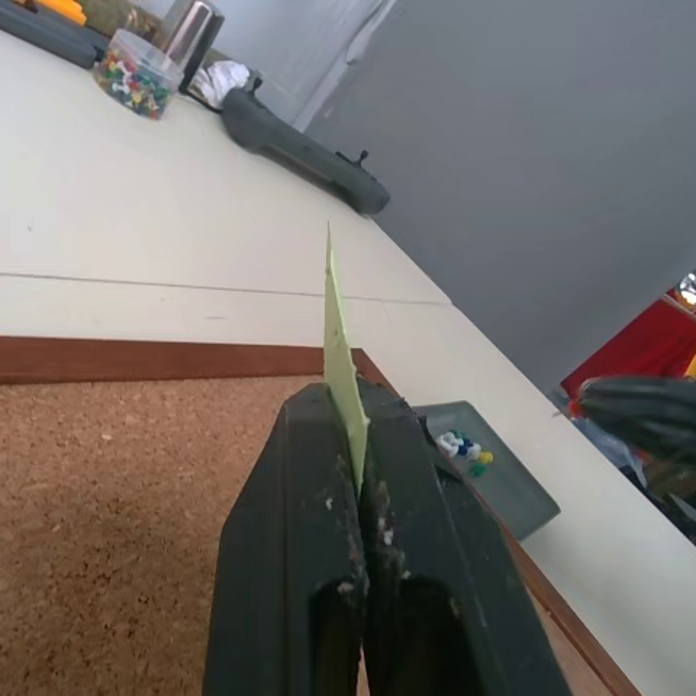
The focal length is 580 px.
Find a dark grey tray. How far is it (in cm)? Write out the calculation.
Location: (519, 500)
Endpoints: (435, 405), (540, 527)
Span in the image = √((540 - 435)² + (527 - 405)²) = 161 px
True span ≈ 9.6 cm
Distance = focal length · true span / span in the image = 580 · 9.6 / 161 = 34.6 cm
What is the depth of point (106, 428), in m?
0.17
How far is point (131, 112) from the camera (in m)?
0.48
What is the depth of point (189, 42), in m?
0.60
